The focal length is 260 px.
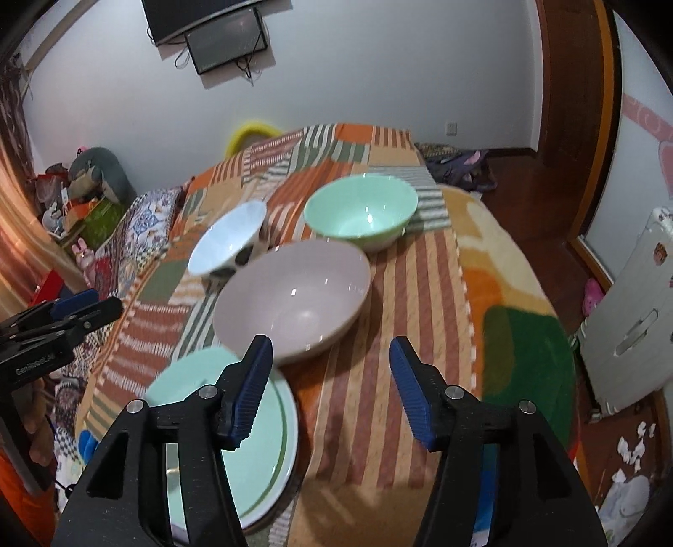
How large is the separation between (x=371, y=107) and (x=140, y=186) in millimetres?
1579

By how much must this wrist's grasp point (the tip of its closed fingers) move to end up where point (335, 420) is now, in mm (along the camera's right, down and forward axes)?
(4, 78, 61)

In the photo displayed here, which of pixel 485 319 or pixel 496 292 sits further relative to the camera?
pixel 496 292

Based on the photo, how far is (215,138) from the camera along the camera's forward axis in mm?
1267

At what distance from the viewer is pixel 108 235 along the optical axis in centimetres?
114.1

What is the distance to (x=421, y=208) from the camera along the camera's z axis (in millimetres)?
344

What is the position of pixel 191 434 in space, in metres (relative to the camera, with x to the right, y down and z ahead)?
(-0.037, 0.042, 0.054)

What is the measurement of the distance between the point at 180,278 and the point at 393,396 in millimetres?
391

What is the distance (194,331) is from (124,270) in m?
0.62

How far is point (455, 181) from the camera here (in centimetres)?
125.2

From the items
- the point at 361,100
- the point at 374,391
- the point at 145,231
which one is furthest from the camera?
the point at 361,100

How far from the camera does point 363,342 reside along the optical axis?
0.759ft

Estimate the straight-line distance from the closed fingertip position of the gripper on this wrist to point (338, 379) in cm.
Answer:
9.6

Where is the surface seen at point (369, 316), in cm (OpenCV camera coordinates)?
(3.9, 3.5, 24.9)

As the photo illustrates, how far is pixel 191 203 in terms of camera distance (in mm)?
688

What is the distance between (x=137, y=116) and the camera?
3.312 ft

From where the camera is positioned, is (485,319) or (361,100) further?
(361,100)

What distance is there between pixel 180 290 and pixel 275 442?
31.4 cm

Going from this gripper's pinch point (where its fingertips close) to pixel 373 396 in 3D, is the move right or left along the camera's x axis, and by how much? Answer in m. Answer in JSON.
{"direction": "right", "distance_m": 0.035}

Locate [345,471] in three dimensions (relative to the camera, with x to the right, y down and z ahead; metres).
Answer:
(0.012, 0.147, 0.160)

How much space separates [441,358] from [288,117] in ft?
4.88

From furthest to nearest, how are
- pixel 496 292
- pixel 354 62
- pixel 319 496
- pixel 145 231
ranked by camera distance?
pixel 354 62 → pixel 145 231 → pixel 496 292 → pixel 319 496

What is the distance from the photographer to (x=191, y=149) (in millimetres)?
1275

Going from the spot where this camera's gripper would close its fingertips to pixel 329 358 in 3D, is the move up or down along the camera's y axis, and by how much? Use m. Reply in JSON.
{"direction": "down", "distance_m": 0.034}

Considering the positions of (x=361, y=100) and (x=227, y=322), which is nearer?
(x=227, y=322)

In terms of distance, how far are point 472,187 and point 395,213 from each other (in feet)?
4.18

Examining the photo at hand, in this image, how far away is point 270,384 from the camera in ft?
0.68
